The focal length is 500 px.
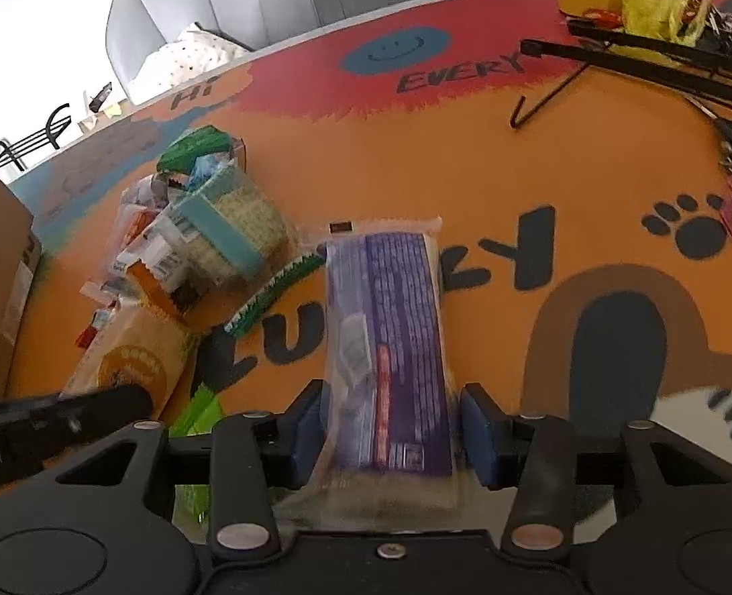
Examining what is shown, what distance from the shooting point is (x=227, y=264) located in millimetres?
218

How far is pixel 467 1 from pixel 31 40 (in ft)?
6.915

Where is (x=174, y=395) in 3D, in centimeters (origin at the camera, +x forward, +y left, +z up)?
(21.7, 8.9, -4.6)

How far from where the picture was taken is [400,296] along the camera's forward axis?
5.74 inches

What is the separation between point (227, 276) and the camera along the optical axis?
0.710 ft

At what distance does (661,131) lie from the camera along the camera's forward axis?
9.04 inches

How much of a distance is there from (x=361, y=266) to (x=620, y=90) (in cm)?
22.7

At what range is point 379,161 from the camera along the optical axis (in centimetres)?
28.4

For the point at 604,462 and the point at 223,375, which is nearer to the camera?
the point at 604,462

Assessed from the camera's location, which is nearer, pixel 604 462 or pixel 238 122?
pixel 604 462

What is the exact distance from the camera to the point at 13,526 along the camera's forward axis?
0.168 feet

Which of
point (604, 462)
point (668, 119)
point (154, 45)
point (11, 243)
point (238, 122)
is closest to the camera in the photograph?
point (604, 462)

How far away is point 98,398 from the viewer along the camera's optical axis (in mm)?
164

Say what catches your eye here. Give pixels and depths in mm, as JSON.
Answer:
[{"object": "purple wafer pack", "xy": [388, 339], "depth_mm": 140}]

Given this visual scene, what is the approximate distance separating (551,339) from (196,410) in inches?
5.59

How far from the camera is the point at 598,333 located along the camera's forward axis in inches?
6.78

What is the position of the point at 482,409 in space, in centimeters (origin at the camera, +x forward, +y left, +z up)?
(11.0, -2.6, -2.6)

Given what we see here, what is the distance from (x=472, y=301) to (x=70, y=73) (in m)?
2.266
